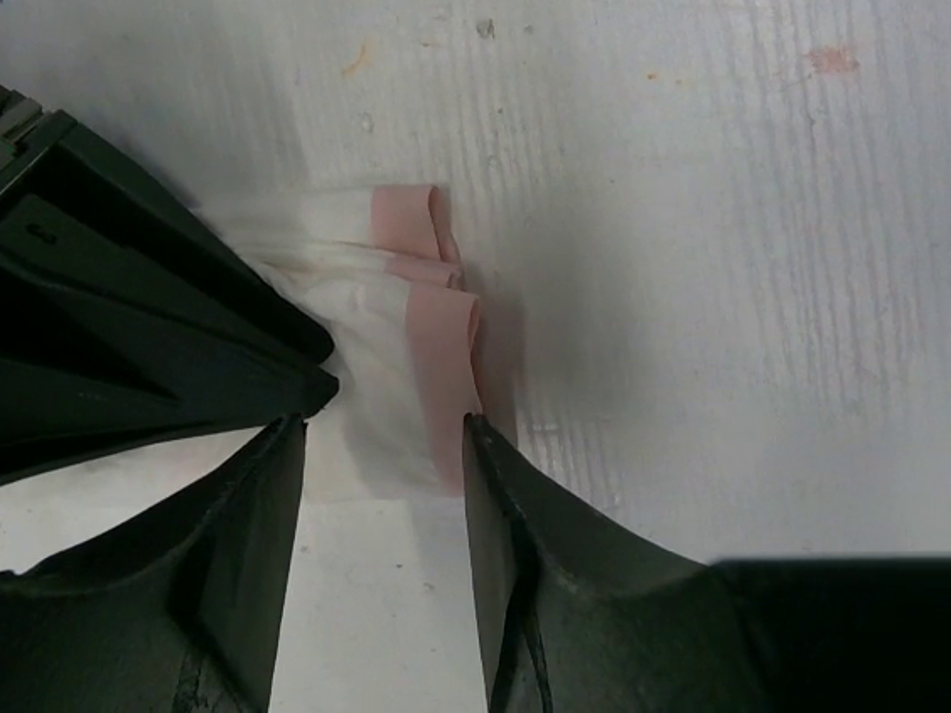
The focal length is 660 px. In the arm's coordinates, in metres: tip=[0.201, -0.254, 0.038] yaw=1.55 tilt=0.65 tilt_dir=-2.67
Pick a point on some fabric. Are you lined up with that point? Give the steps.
Fabric: at (365, 258)
Spot straight below the gripper: (420, 385)
Error right in the picture ≈ -0.017 m
Error up in the picture ≈ 0.031 m
Picture right, in the arm's axes = (cos(yaw), sin(yaw)) = (cos(1.55), sin(1.55)) = (0.021, 1.000)
Picture up, in the arm's axes = (-sin(yaw), cos(yaw)) = (-1.000, 0.021)
Move = error right · picture right + error up · picture up = -0.017 · (0.021, 1.000) + 0.031 · (-1.000, 0.021) = (-0.031, -0.016) m
New position = tip + move = (0.201, -0.254) + (-0.031, -0.016) = (0.170, -0.270) m
Distance to move = √((-0.031)² + (-0.016)²) = 0.035 m
Lined up (within 0.02 m)? 0.035 ≥ 0.02, so no
